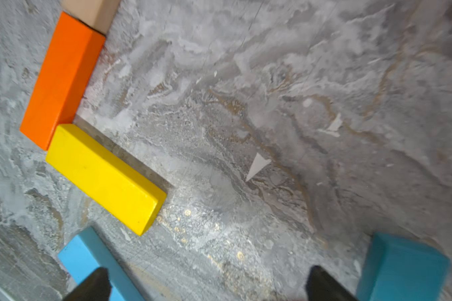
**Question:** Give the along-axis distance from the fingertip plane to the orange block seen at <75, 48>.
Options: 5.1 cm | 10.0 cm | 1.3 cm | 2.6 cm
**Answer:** 10.0 cm

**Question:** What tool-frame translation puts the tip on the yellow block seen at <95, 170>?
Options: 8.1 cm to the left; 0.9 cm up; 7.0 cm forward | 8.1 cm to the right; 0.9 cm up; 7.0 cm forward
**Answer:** 8.1 cm to the left; 0.9 cm up; 7.0 cm forward

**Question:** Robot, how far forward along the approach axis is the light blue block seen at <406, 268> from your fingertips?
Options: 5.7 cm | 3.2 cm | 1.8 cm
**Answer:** 1.8 cm

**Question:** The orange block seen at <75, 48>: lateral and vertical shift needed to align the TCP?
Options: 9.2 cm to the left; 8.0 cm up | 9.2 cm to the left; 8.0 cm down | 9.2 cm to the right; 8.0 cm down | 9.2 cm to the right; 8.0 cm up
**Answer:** 9.2 cm to the left; 8.0 cm up

